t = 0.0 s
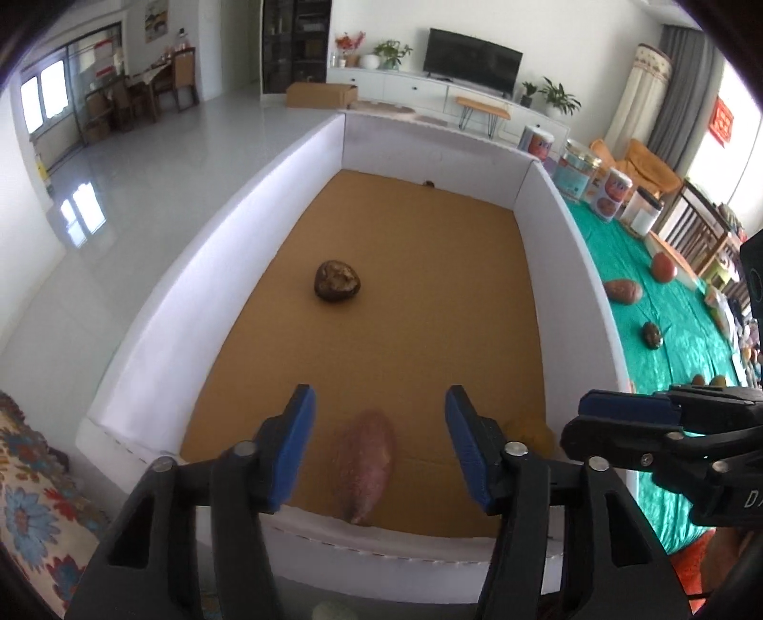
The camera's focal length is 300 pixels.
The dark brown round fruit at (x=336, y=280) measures 0.041 metres across.
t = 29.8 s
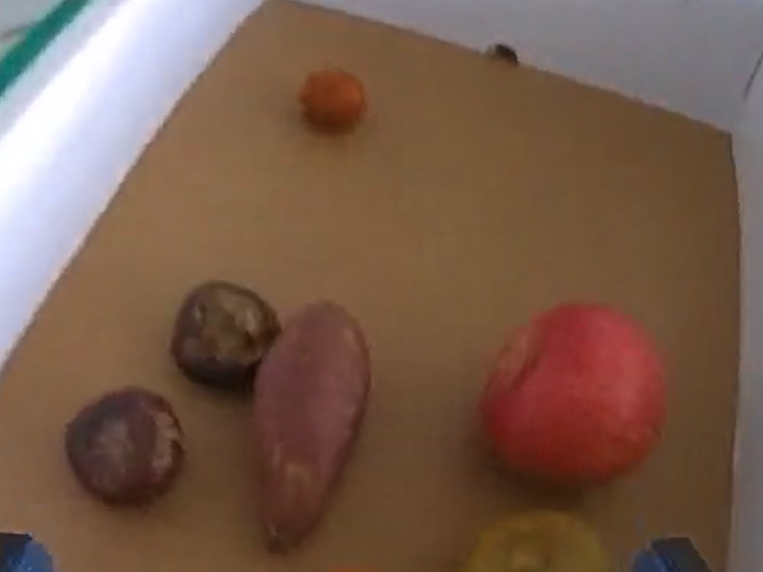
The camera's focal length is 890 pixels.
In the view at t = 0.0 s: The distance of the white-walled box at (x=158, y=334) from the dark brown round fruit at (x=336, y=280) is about 0.156 metres.
